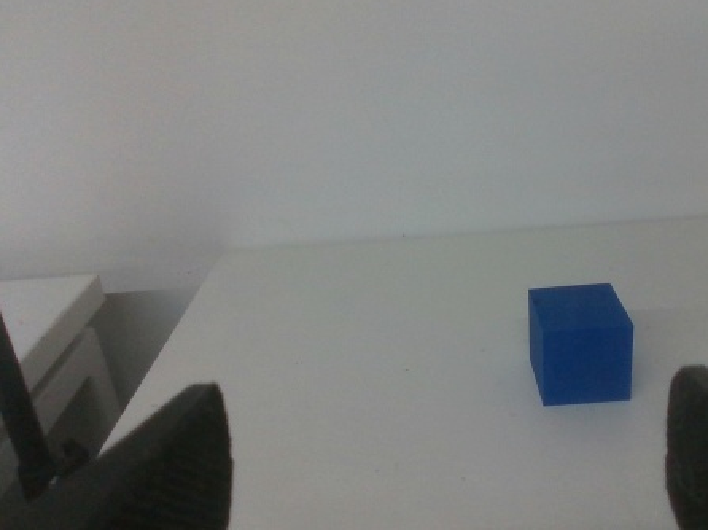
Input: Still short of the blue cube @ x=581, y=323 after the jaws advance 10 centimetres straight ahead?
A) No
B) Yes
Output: B
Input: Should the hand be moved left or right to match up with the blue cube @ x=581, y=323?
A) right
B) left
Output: A
